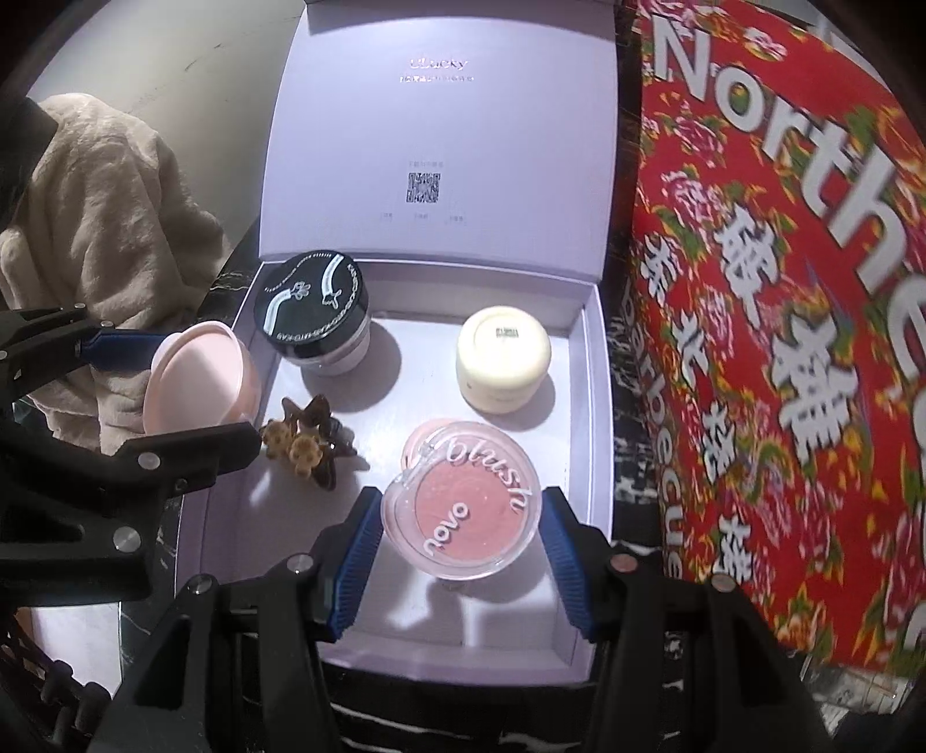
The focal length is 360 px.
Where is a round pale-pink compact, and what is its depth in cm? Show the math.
Location: (461, 513)
Edge pixels: (431, 574), (498, 430)
Span in pixels = sqrt((498 - 431)^2 + (574 - 430)^2) = 159 px
Physical span: about 5.5 cm
Depth = focal length * physical span / span in pixels = 360 * 5.5 / 159 = 12.5 cm
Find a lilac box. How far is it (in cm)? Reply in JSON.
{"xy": [515, 228], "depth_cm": 18.6}
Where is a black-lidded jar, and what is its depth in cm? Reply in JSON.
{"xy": [310, 307], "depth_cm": 17.4}
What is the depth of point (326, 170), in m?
0.175
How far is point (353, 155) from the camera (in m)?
0.171
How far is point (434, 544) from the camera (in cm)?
11.2
